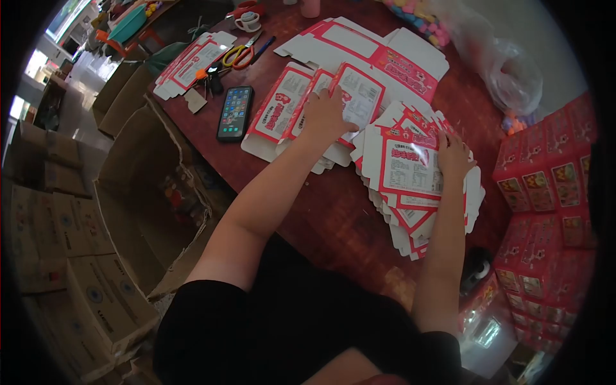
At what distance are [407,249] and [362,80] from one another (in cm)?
42.0

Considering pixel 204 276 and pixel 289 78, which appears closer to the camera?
pixel 204 276

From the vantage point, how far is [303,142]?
32.4cm

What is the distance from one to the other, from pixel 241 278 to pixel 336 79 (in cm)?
45.0

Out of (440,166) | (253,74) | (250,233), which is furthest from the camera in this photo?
(253,74)

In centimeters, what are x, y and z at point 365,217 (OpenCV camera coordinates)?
(14.1, 6.7, 43.0)

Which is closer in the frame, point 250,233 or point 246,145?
point 250,233

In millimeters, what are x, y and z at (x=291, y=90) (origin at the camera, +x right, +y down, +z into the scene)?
(-29, -239, 438)

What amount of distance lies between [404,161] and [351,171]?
0.123 metres

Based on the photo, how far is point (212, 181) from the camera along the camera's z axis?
0.516 metres

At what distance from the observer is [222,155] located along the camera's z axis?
1.505 ft

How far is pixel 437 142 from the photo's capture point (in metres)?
0.379

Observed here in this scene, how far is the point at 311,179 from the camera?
0.447 m

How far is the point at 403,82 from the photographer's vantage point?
46.0cm

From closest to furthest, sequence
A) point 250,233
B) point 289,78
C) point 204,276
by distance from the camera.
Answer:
point 204,276, point 250,233, point 289,78

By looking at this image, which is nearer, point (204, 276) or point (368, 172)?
point (204, 276)

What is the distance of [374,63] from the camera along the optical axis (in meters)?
0.467

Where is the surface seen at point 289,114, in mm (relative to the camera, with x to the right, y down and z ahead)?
(-32, -170, 434)

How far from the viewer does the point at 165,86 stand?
1.628ft

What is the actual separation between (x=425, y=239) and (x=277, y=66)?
61.1cm

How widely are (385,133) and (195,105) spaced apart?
1.712 ft

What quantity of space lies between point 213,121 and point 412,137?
1.643ft

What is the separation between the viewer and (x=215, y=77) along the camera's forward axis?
18.84 inches
